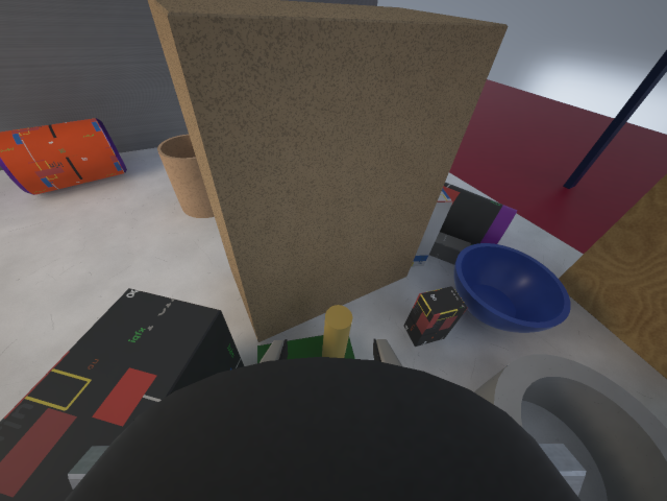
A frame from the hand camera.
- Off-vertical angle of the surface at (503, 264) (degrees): 26
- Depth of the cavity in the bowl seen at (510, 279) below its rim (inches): 1.5
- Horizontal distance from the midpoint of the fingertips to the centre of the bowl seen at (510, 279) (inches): 7.9
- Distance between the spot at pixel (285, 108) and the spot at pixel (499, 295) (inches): 10.8
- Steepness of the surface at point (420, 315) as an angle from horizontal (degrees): 90
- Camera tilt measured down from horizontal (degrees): 45
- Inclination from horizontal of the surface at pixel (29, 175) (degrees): 89
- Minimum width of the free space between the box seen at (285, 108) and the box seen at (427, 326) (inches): 1.8
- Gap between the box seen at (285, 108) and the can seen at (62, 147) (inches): 9.5
